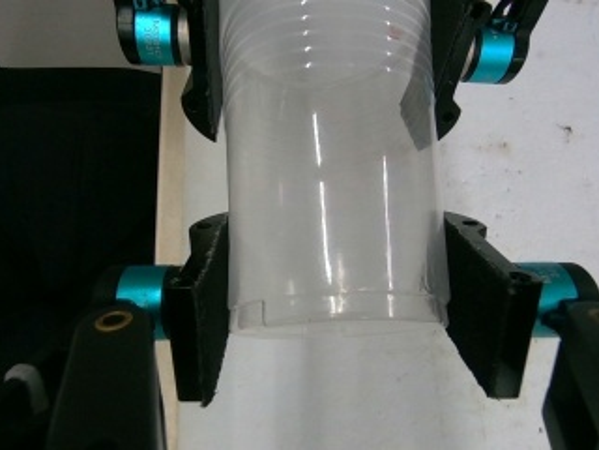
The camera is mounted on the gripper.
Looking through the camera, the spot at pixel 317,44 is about 7.9 centimetres away.
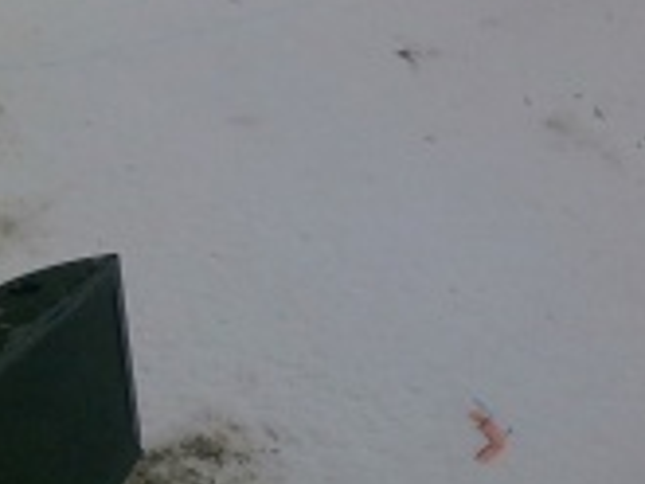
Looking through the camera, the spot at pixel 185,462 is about 14.3 centimetres away.
